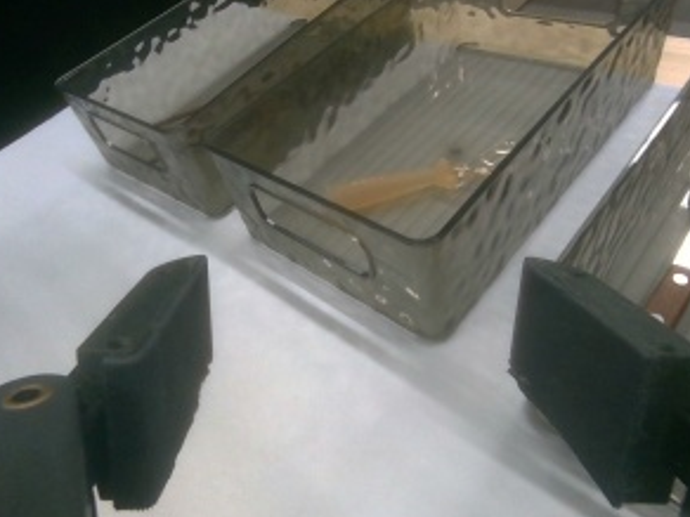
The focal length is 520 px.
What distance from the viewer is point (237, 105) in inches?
12.62

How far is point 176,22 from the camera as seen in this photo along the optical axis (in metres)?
0.43

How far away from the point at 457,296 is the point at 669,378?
0.18 metres

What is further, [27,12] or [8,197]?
[27,12]

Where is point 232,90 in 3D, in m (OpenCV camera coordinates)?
(-0.070, -0.104, 0.314)

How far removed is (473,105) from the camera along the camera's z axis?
0.38m

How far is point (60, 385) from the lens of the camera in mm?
63

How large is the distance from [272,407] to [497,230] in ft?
0.45

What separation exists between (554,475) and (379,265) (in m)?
0.11

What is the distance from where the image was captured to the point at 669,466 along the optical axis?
0.07 metres

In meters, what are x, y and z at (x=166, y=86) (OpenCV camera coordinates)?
(-0.156, -0.151, 0.439)

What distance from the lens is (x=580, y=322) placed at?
7.9 cm

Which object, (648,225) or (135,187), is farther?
(135,187)

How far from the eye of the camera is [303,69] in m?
0.31

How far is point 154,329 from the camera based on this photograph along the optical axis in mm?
70

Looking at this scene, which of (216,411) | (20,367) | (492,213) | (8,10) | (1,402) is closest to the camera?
(1,402)

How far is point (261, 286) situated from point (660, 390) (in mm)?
254

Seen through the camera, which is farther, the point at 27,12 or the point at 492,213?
the point at 27,12

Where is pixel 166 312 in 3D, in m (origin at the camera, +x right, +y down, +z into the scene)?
(-0.026, 0.008, 0.074)

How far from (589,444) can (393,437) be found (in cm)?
16.4

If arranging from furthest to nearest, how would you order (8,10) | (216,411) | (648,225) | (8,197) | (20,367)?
(8,10) → (8,197) → (20,367) → (648,225) → (216,411)

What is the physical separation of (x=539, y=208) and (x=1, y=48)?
52.7 cm

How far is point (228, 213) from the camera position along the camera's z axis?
354 millimetres
